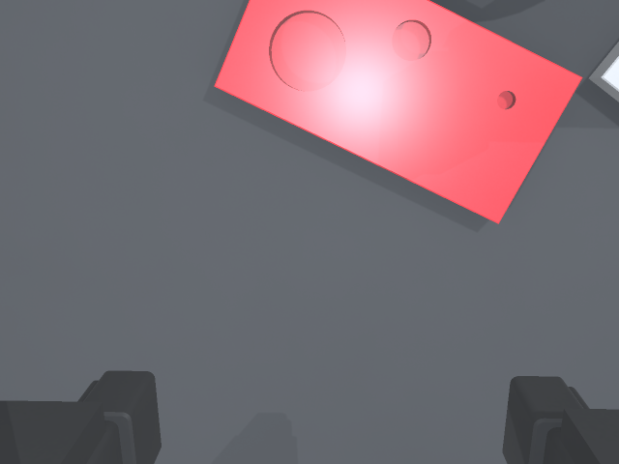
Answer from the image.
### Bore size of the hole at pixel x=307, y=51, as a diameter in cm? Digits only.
2.8

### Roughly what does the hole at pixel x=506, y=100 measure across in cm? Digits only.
0.7

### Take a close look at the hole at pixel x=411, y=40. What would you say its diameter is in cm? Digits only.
1.4

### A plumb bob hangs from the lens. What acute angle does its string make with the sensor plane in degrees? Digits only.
76

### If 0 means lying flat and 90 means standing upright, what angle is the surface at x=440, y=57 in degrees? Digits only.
0

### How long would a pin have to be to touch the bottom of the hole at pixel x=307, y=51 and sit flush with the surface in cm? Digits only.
0.7

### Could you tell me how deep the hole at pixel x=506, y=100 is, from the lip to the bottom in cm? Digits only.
0.4

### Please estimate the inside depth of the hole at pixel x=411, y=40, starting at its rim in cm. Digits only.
0.6

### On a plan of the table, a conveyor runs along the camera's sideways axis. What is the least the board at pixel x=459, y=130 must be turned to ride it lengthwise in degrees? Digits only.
25

